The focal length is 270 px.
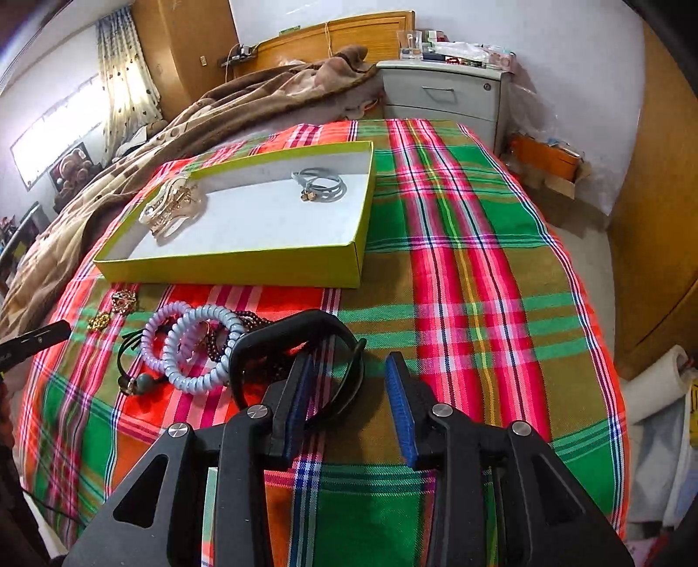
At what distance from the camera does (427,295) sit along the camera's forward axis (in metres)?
0.148

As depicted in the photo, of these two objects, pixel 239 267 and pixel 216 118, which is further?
pixel 216 118

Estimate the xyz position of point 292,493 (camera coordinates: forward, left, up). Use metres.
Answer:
(0.091, 0.023, -0.086)

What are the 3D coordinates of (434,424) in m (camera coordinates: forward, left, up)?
(0.072, -0.027, -0.040)

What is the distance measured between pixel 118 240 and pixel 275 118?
0.513 m

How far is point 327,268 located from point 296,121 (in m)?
0.634

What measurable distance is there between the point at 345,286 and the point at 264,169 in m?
0.181

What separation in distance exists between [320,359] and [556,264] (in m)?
0.168

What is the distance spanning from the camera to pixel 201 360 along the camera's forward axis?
141 mm

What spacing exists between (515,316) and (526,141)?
3.267ft

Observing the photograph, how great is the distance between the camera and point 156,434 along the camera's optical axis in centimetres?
10.8

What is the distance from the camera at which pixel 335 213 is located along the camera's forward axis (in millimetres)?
204

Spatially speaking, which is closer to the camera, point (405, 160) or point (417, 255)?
point (417, 255)

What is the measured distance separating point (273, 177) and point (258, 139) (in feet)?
0.602

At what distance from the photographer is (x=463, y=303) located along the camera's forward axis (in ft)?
0.463

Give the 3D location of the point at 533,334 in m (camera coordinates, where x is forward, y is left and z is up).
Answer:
(0.121, -0.103, -0.023)

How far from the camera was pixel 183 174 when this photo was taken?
0.820 feet

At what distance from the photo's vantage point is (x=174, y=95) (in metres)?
1.350

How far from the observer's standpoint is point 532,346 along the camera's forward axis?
118 millimetres

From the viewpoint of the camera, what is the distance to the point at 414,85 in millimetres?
641

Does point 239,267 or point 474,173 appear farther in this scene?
point 474,173

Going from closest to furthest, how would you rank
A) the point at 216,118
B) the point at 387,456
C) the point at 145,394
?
the point at 387,456
the point at 145,394
the point at 216,118

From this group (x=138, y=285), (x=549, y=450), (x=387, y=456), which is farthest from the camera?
(x=138, y=285)
